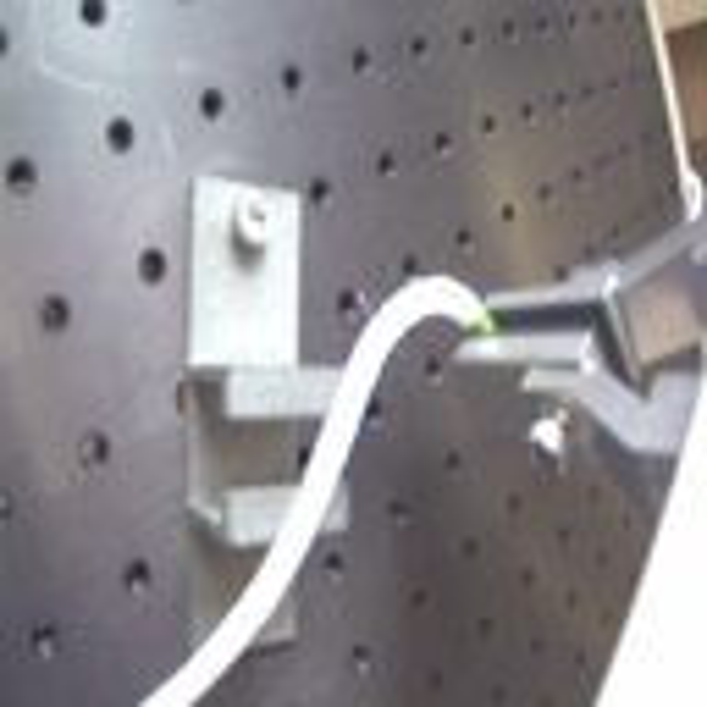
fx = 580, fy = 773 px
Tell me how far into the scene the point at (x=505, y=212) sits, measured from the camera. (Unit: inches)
7.9 inches
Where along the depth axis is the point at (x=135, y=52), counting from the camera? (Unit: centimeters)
12.2 centimeters
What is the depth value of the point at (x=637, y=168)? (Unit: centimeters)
25.7 centimeters
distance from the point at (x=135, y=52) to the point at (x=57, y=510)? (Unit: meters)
0.081 meters
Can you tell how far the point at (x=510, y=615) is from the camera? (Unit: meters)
0.199 meters
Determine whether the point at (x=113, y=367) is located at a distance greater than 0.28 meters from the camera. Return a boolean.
false
